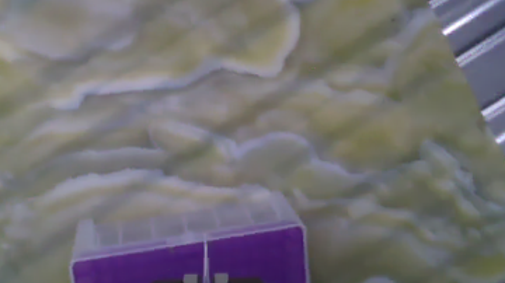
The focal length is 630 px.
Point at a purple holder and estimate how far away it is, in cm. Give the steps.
Position in the image: (236, 238)
Edge pixels: (71, 265), (305, 245)
Size in pixels = √((305 - 71)² + (265 - 245)²) = 235 px
Real size ≈ 12.0 cm
Depth = focal length · real size / size in pixels = 630 · 12.0 / 235 = 32.2 cm
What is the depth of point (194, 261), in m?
0.325
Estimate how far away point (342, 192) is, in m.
0.377
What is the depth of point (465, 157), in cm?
38.2
